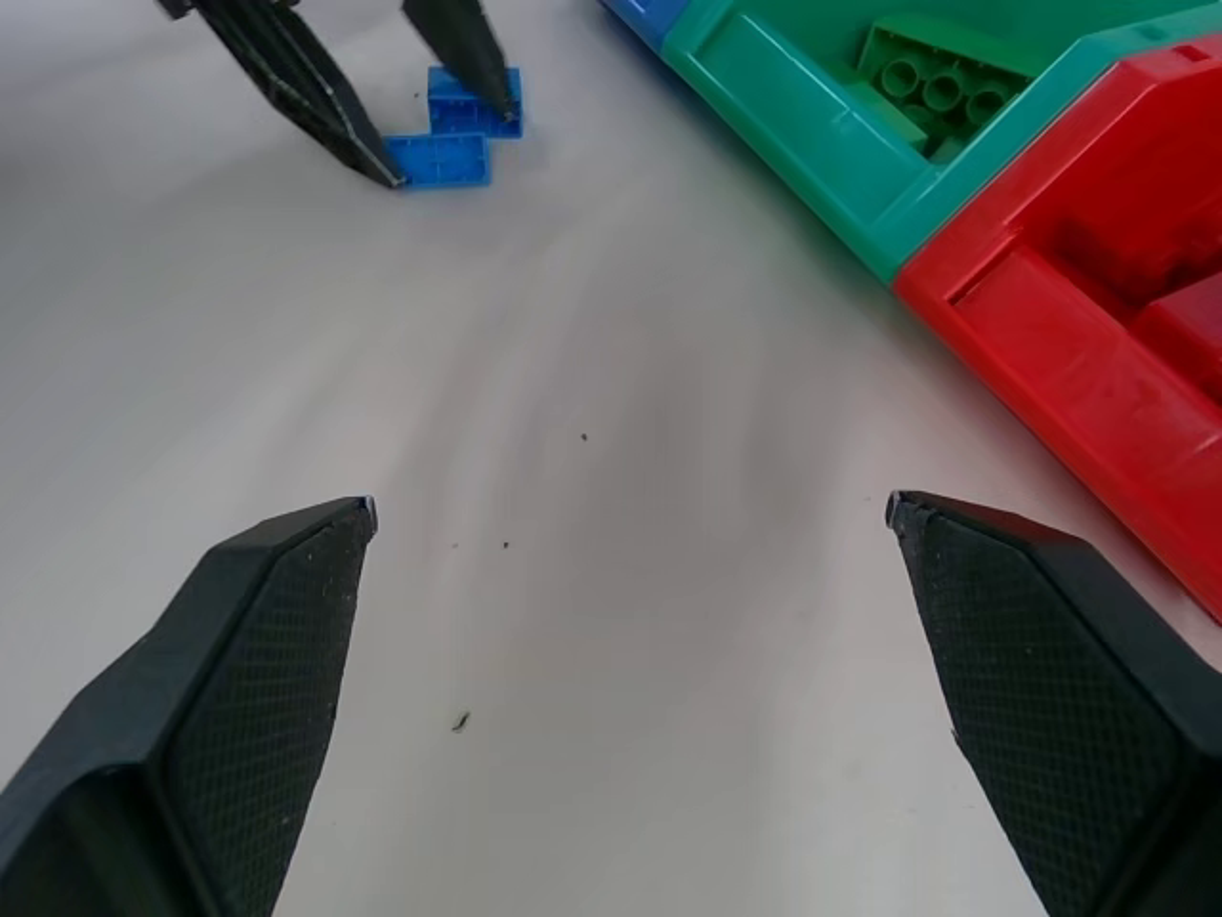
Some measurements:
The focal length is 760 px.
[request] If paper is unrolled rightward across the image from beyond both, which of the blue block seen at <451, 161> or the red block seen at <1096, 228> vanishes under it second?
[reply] the red block
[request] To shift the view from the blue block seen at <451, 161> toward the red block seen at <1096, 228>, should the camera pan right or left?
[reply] right
